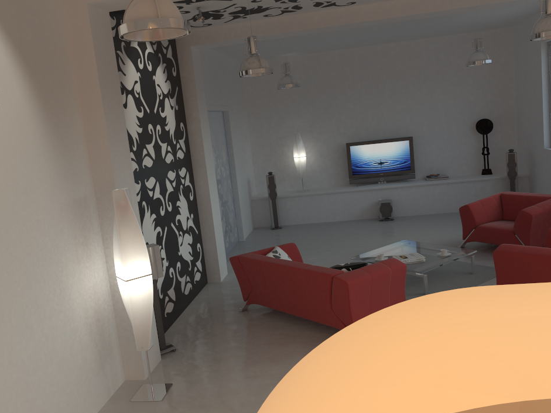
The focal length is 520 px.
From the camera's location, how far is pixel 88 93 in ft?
14.2

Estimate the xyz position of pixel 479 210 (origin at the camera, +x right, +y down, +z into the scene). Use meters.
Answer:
(2.98, 0.06, 7.62)

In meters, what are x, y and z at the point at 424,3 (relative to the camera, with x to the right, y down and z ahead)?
(1.85, -2.52, 6.41)

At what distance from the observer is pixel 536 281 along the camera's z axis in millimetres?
5033

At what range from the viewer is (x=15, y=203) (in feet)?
11.3

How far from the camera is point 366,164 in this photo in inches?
428

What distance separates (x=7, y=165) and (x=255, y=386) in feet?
8.51

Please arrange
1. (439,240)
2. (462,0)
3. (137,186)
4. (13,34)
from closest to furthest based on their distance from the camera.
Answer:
(13,34)
(137,186)
(462,0)
(439,240)

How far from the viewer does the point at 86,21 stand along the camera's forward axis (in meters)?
4.22

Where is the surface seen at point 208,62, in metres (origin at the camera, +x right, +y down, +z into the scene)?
(-1.10, -2.35, 8.47)

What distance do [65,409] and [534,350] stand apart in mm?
3732

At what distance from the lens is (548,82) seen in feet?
29.3

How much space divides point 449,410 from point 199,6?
18.2 ft

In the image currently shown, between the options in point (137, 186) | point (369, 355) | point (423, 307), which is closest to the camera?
point (369, 355)

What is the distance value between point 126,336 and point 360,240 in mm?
5200

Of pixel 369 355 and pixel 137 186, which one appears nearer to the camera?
pixel 369 355

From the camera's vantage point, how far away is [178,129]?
6.76m

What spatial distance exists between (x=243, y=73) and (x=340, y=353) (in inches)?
186

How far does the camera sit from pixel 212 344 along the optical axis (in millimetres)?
5331

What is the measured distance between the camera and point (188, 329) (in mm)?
5821

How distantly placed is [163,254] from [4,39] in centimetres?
303

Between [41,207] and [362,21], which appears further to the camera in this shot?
[362,21]

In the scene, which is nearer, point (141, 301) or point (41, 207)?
point (41, 207)
